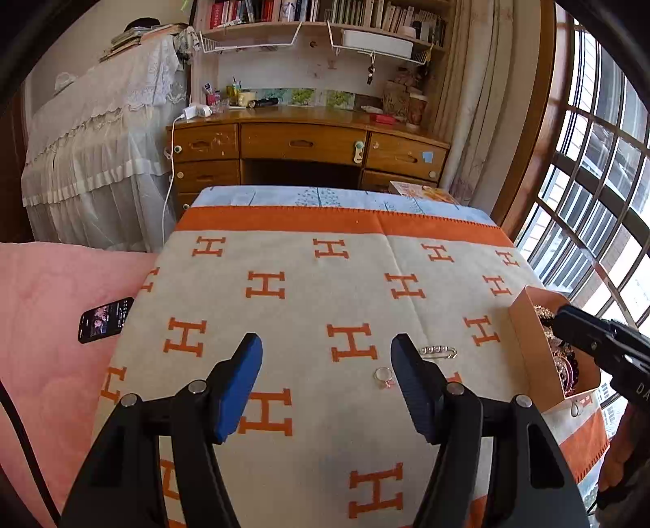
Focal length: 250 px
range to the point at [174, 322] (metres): 0.235
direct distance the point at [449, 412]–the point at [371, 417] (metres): 0.147
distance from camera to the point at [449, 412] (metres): 0.064
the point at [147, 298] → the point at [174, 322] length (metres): 0.061
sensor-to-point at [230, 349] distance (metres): 0.224
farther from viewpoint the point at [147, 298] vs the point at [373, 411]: point at [147, 298]
